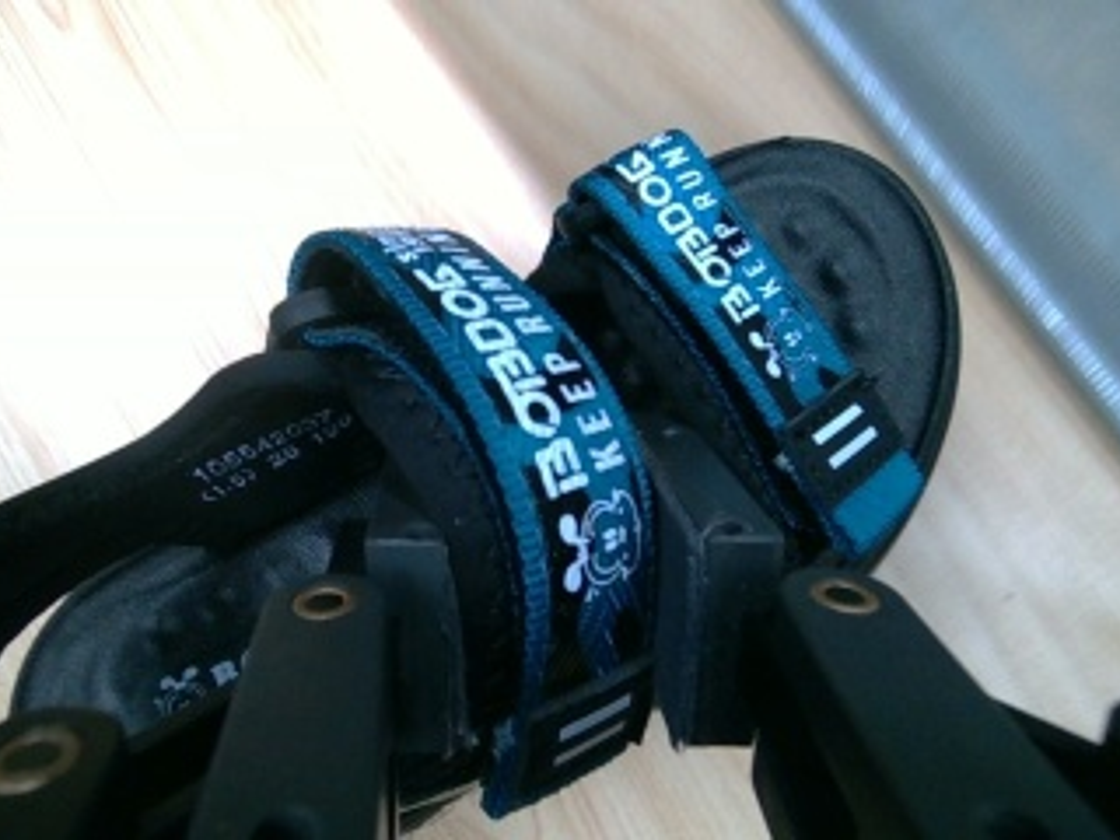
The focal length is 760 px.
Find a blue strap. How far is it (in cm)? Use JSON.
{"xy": [708, 271], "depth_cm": 8.6}
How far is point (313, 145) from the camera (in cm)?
21.5
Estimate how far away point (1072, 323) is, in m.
0.195
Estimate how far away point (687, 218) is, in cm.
8.7
